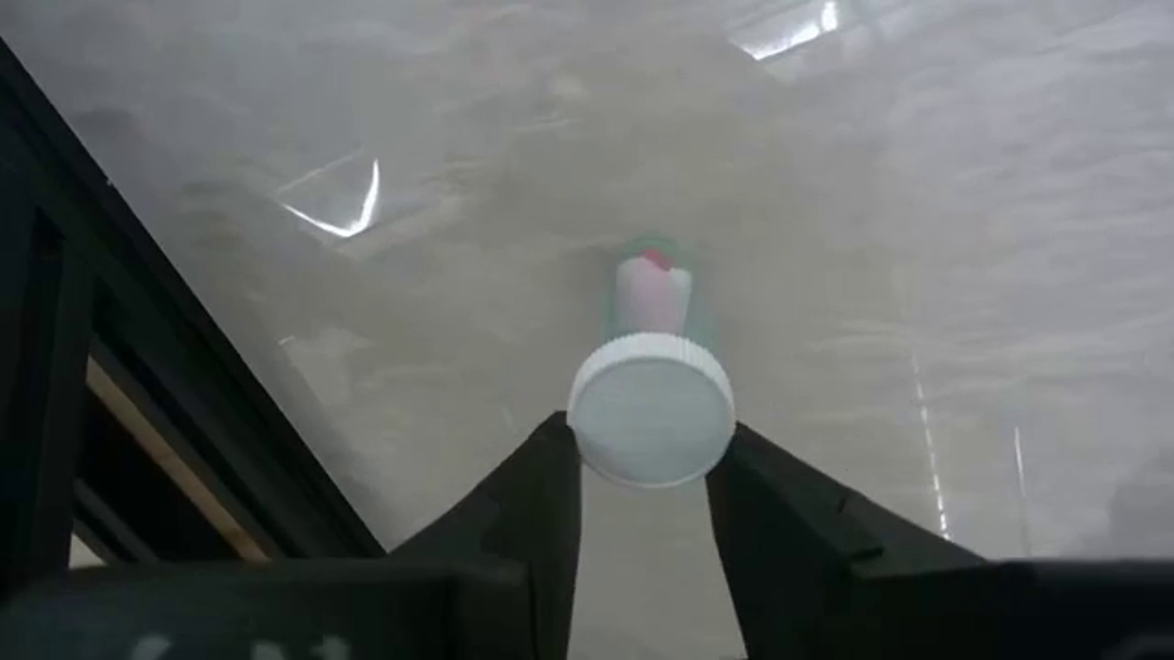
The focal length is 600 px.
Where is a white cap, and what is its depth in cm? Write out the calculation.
Pixel: (650, 409)
Edges: (569, 410), (734, 410)
Size in the image = 734 - 569 = 165 px
Physical size ≈ 2.5 cm
Depth = focal length · physical size / size in the image = 600 · 2.5 / 165 = 9.1 cm
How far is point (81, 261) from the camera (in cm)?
13.0
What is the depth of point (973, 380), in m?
0.157
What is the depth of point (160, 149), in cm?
14.1
